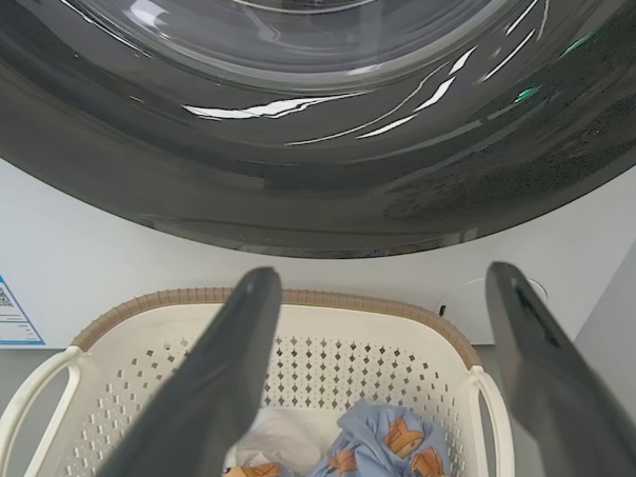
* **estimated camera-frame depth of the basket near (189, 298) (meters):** 0.412
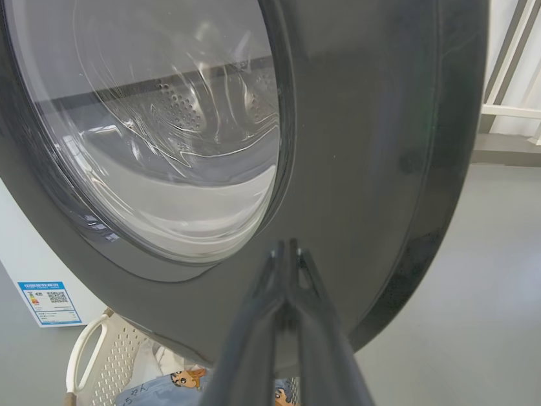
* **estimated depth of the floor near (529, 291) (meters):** 0.705
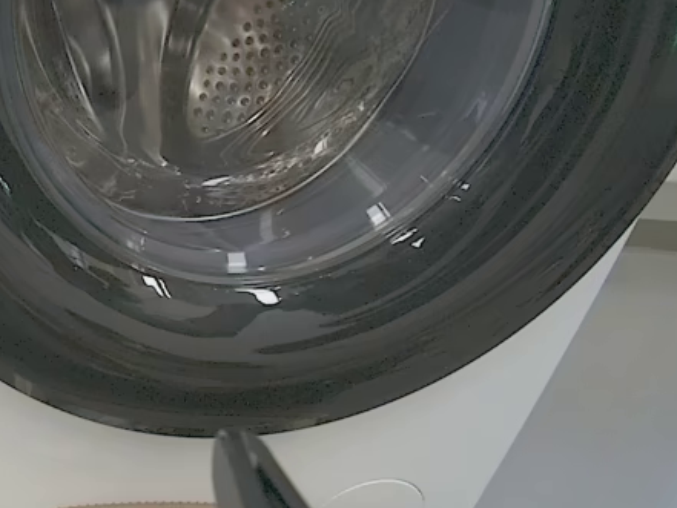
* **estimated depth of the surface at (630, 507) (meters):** 0.916
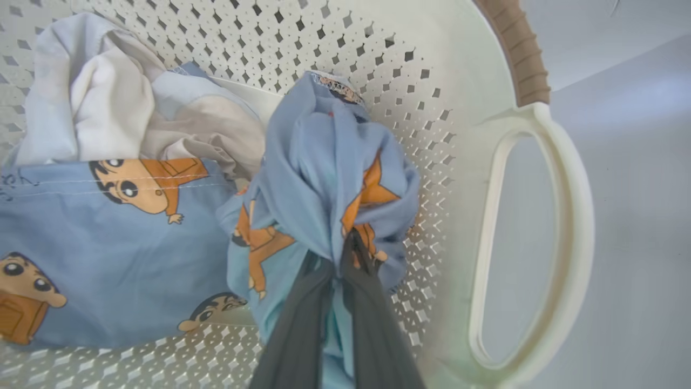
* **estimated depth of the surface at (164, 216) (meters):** 0.138
